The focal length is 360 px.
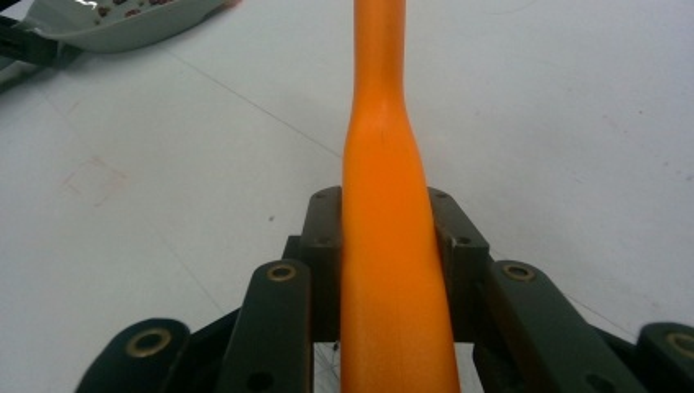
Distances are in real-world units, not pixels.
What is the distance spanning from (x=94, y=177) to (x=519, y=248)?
0.245m

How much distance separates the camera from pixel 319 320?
79 millimetres

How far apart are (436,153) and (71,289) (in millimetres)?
197

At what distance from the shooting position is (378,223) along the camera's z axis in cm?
8.5

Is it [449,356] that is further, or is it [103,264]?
[103,264]

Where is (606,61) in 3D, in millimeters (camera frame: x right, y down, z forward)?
(134, -69, 181)

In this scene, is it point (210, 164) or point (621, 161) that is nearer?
point (621, 161)

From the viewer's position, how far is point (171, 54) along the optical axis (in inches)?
11.14

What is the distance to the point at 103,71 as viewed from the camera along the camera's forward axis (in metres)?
0.294

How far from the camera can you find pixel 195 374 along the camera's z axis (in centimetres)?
6.0

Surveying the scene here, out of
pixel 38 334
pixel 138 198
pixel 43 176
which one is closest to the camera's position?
pixel 38 334

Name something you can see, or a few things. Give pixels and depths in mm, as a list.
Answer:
- orange handle [393,238]: 82 mm
- dustpan [115,25]: 281 mm

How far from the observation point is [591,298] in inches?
4.96

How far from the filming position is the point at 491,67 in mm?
197

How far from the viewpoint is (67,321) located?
6.72 inches

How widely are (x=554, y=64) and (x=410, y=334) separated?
0.600 feet

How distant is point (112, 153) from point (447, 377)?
0.248 meters

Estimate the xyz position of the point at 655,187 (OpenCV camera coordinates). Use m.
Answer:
(0.124, -0.003, 0.141)
